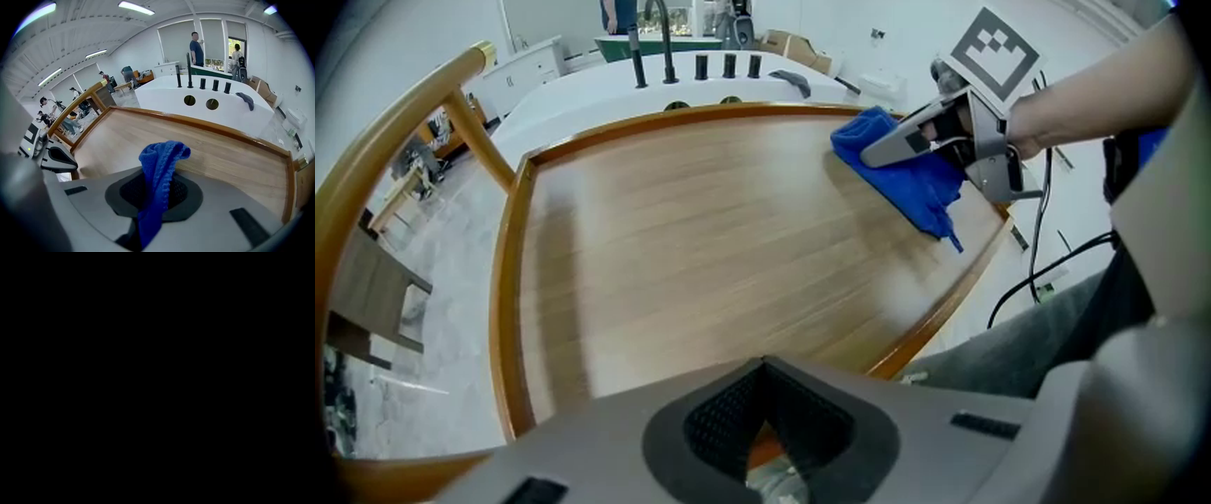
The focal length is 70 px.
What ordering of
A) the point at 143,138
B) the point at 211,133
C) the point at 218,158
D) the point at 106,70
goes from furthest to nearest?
the point at 106,70 > the point at 143,138 > the point at 211,133 > the point at 218,158

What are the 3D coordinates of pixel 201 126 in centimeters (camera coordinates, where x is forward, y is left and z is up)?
(13.1, -8.7, 0.9)

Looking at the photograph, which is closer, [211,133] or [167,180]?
[167,180]

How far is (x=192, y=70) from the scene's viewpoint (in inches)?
61.40

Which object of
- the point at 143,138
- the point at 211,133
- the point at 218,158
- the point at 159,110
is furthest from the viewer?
the point at 159,110

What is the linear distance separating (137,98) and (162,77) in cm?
64.7

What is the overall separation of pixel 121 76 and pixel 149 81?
239.5cm

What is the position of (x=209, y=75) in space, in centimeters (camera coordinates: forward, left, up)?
(137.5, -133.3, 136.6)

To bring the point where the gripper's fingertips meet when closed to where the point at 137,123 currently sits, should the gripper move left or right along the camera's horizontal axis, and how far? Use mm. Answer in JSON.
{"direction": "left", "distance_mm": 43}

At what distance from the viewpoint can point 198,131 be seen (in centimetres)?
13.4

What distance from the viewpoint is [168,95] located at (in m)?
0.710

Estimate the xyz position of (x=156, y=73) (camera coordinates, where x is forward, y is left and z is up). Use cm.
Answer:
(288.4, -2.1, 258.4)

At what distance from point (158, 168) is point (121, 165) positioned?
0.095 m

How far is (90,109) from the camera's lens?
319.6 cm

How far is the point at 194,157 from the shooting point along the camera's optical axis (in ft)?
0.355

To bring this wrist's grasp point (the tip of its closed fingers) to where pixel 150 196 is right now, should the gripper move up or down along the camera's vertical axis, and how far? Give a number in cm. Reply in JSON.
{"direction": "down", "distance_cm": 2.8}

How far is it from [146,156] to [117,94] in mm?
4428

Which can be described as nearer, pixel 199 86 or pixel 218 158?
pixel 218 158

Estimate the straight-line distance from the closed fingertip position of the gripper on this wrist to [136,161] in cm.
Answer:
3.7

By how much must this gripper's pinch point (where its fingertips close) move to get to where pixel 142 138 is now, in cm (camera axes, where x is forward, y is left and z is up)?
(5.7, 2.2, 3.5)

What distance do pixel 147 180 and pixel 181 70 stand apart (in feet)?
12.877

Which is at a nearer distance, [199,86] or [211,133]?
[211,133]

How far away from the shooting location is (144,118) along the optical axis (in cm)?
20.4

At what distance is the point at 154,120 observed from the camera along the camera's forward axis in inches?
7.39

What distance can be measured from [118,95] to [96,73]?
2502mm

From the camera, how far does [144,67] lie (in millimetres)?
3225

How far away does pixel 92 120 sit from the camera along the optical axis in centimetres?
215.8
